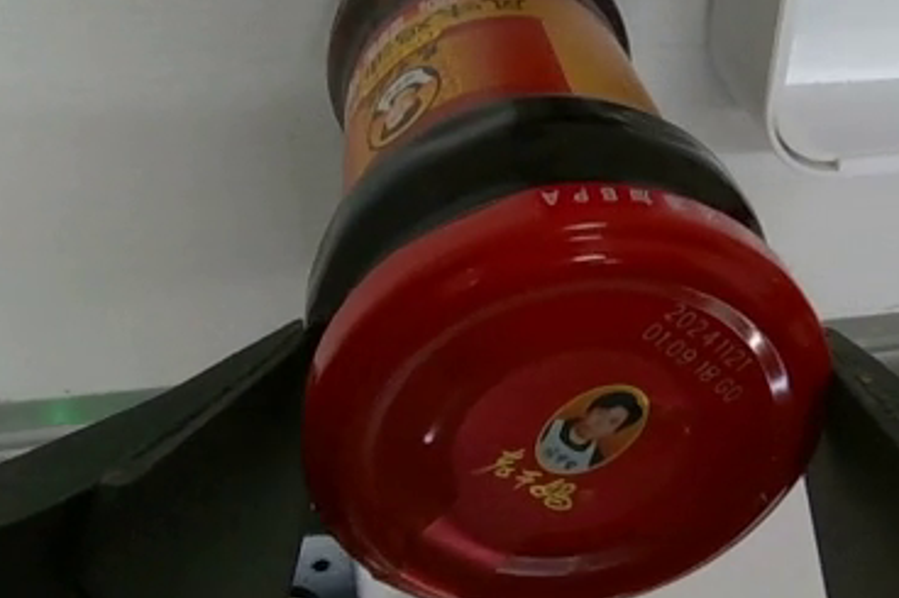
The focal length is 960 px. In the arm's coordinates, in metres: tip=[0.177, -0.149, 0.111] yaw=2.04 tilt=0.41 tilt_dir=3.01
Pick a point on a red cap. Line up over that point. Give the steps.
Red cap: at (567, 394)
Spot straight below the gripper: (560, 346)
Offset right in the image: about -0.005 m
Offset up in the image: about 0.017 m, after correcting for the viewing angle (in raw pixels, the point is below the landing spot)
Image right, in the arm's axes = (cos(yaw), sin(yaw)) = (cos(2.04), sin(2.04)) = (-0.452, 0.892)
Image up, in the arm's axes = (-sin(yaw), cos(yaw)) = (-0.892, -0.452)
Move = offset right * image right + offset up * image up = -0.005 * (-0.452, 0.892) + 0.017 * (-0.892, -0.452) = (-0.013, -0.012) m
Target = tip + move = (0.177, -0.149) + (-0.013, -0.012) = (0.164, -0.161) m
Length of the move = sqrt((-0.013)^2 + (-0.012)^2) = 0.018 m
Lined up before moving (within 0.02 m)? 0.018 < 0.02, so yes
